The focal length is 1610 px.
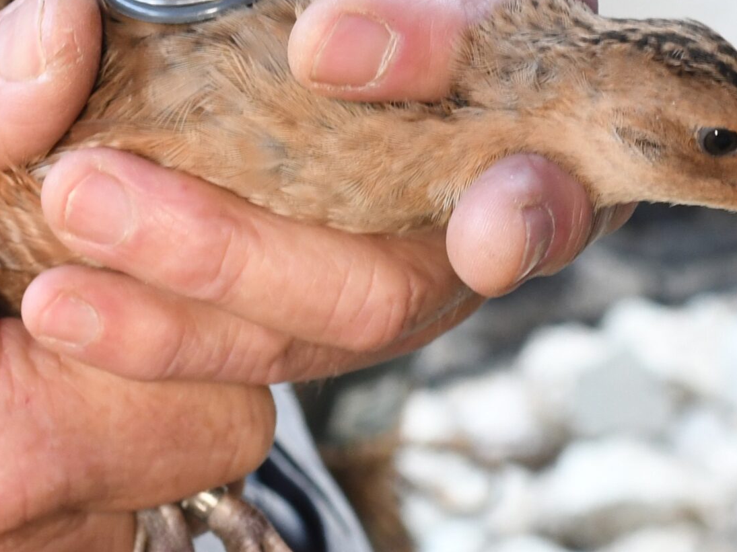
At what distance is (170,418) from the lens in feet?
6.10

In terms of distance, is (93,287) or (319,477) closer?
(93,287)

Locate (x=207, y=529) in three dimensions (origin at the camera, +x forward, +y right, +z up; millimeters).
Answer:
(2248, -223, -353)

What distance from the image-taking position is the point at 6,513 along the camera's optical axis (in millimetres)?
1774

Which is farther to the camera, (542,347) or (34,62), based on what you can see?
(542,347)

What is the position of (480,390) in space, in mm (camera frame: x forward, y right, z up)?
(4207, 296, -300)

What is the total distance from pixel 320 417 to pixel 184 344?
1778mm

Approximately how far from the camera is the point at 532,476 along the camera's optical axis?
158 inches

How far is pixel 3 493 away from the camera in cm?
176

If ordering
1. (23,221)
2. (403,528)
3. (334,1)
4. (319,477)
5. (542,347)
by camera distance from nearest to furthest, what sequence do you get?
1. (334,1)
2. (23,221)
3. (319,477)
4. (403,528)
5. (542,347)

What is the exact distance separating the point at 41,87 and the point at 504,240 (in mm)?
484

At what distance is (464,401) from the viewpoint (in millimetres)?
4190

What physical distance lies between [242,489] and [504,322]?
221cm

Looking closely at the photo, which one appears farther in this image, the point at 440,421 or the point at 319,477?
the point at 440,421

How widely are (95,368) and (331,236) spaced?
1.01ft

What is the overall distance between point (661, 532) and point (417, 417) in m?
0.72

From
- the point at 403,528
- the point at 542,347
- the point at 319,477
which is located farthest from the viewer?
the point at 542,347

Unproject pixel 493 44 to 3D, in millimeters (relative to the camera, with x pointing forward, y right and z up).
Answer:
(1743, 136, 253)

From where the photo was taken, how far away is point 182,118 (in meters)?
1.69

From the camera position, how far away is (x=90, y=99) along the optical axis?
1.72 metres

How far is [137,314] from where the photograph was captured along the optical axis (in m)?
1.72

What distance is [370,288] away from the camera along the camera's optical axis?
1734 mm

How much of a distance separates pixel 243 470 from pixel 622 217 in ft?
1.95
